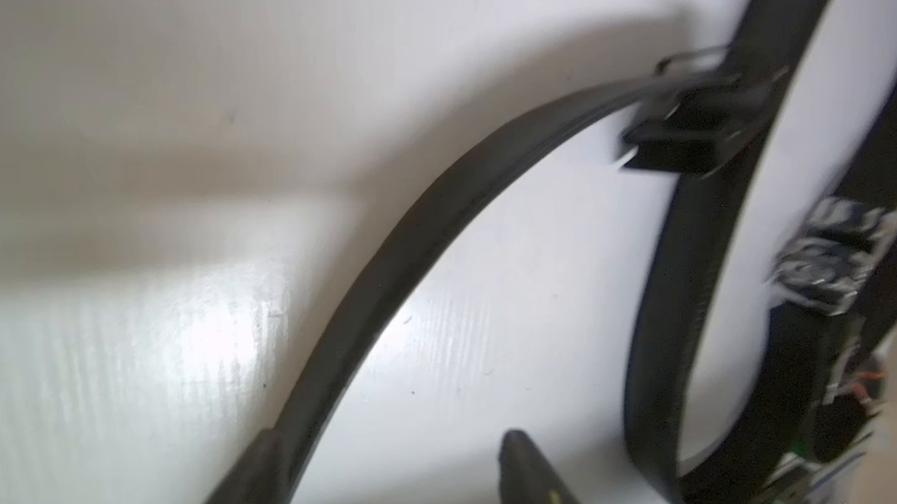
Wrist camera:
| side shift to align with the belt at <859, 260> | 313mm to the right. |
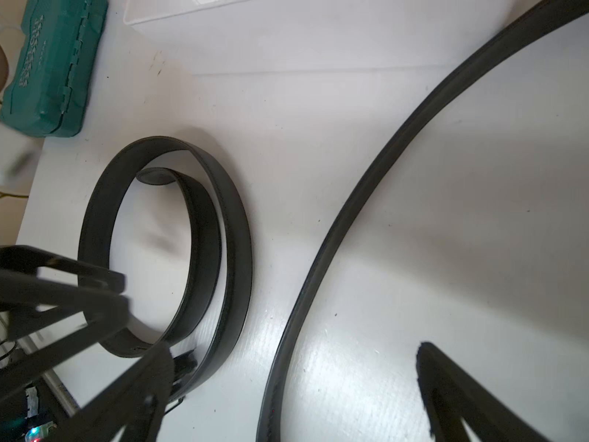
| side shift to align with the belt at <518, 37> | 138mm to the right. |
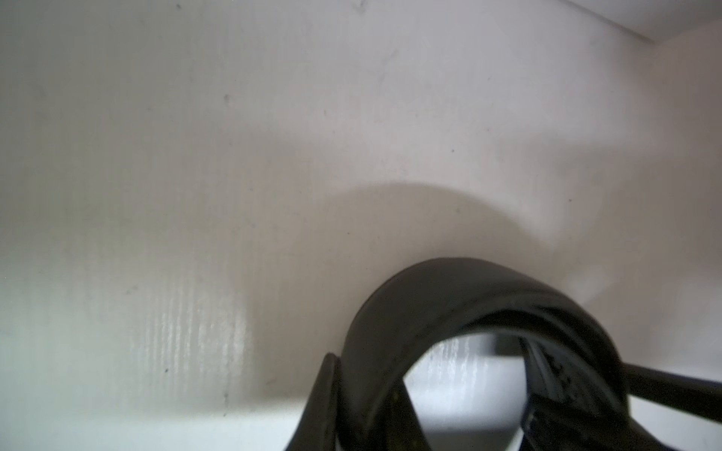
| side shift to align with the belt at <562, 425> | 85mm to the right. |
